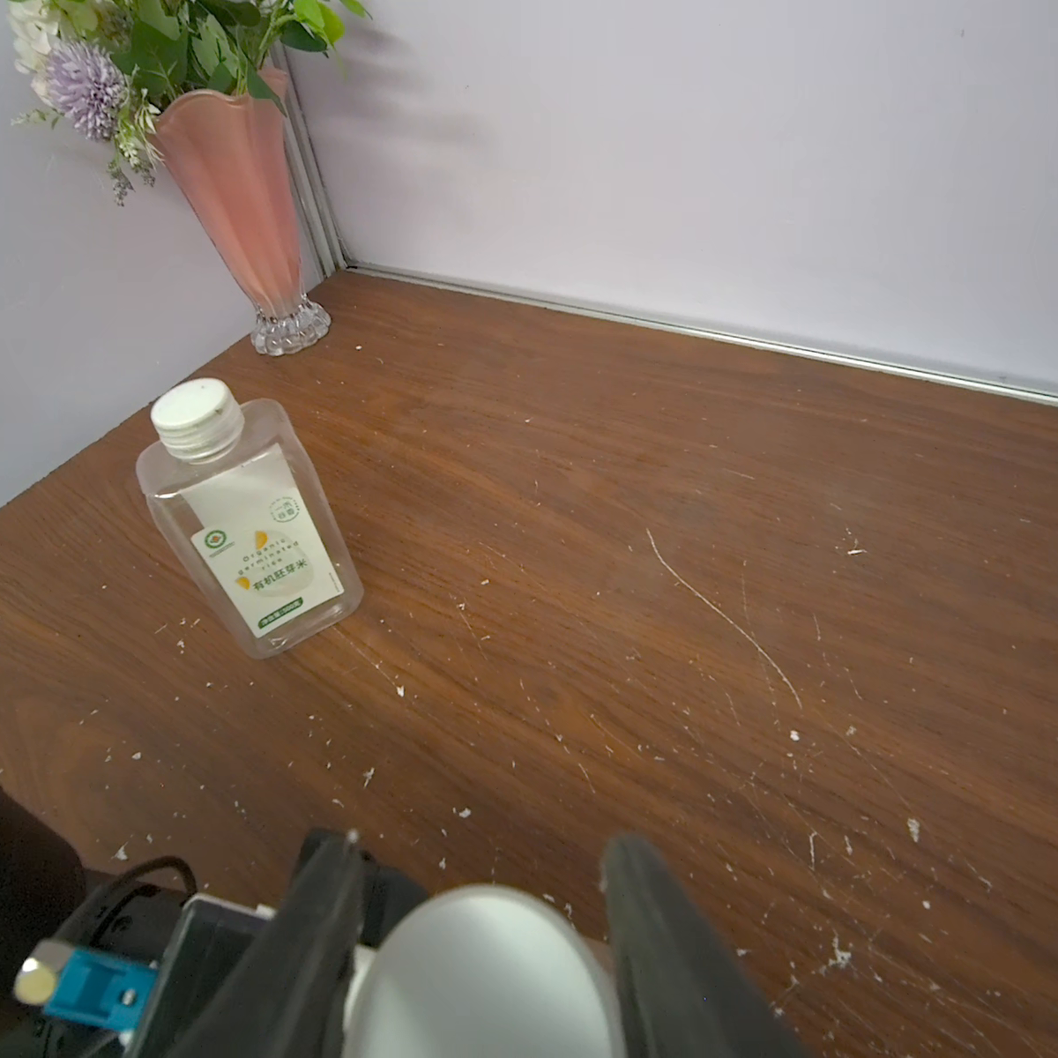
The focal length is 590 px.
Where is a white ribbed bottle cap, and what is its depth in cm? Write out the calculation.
Position in the image: (195, 413)
Edge pixels: (161, 438), (235, 400)
Span in pixels = sqrt((235 - 161)^2 + (438 - 400)^2) = 83 px
True span ≈ 4.1 cm
Distance from the camera = focal length * true span / span in pixels = 590 * 4.1 / 83 = 29.1 cm
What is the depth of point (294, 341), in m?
0.670
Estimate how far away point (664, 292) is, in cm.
58.9
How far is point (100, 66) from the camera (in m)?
0.474
